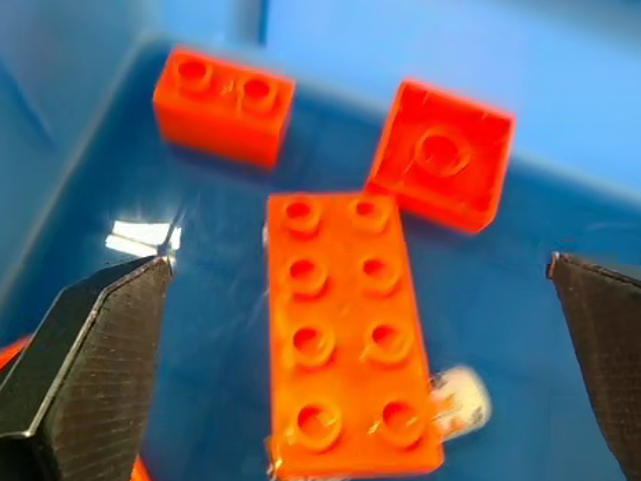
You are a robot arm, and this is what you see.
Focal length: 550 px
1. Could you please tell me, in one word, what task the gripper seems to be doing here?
Picking
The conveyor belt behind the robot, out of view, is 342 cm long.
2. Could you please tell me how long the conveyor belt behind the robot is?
The conveyor belt is 342 cm long.
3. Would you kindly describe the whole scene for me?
Several orange-red toy bricks lie in a blue container, with a small whitish object partly tucked beside the longest one. Two dark gripper fingers reach in from the left and right edges of the view. A little more orange shows at the lower left, partly hidden by a finger.
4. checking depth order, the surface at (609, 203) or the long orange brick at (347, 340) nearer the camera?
the long orange brick at (347, 340)
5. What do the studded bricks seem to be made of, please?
They seem to be made of plastic.
